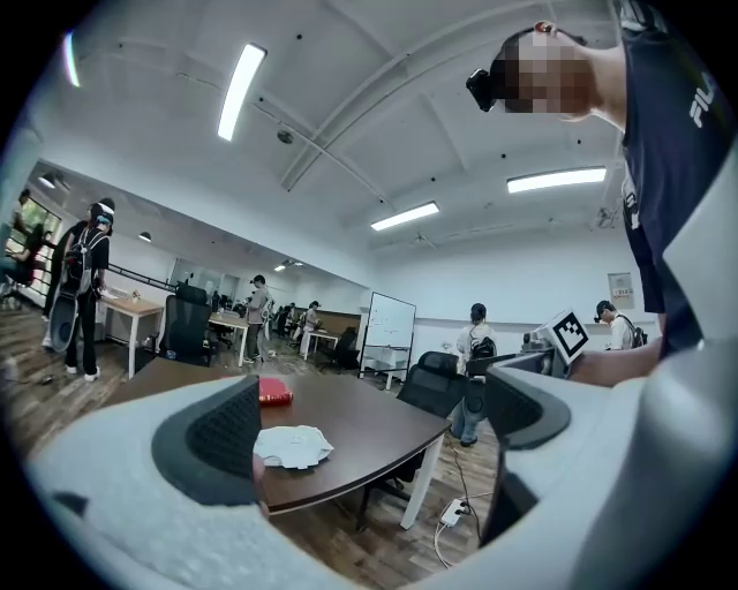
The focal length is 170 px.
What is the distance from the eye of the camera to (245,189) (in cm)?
251.5

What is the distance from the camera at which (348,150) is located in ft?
7.402

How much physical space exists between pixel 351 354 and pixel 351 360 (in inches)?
5.77

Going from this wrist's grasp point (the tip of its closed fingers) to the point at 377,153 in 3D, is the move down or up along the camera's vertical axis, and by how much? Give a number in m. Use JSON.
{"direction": "up", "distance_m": 2.167}

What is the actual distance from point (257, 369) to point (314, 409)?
294.3cm

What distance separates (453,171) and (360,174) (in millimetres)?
1535

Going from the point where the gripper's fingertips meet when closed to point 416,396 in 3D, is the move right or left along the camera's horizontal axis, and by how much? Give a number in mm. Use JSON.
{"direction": "right", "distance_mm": 310}

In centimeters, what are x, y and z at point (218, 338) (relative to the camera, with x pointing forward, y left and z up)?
(335.3, 382.8, -113.8)

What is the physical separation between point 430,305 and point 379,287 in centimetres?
155.2

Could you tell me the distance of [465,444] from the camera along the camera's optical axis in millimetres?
1458

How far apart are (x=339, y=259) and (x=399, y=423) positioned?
3737mm

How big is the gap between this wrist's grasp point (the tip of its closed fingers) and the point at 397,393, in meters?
3.486

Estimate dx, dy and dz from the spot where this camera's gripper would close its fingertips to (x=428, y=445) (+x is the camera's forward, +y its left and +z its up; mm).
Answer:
(418, -199, -541)

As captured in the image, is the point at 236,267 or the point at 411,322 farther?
the point at 236,267

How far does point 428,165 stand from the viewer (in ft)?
7.445

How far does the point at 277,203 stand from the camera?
298.3 centimetres

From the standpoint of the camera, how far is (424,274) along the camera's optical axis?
3879 millimetres

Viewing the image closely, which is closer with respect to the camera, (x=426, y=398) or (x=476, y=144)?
(x=426, y=398)

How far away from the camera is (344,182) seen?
9.520ft

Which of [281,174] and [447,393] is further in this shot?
[281,174]

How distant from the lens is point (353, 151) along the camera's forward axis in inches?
89.26

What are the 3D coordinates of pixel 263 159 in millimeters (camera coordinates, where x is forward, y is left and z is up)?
(2477, 2095, 2499)

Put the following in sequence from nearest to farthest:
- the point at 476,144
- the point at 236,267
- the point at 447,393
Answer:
the point at 447,393
the point at 476,144
the point at 236,267

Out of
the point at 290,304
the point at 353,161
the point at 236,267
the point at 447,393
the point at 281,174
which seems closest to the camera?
the point at 447,393

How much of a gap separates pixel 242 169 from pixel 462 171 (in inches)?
152.56

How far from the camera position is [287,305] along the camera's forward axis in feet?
18.141

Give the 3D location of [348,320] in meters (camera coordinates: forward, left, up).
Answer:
(4.951, 0.749, -0.840)
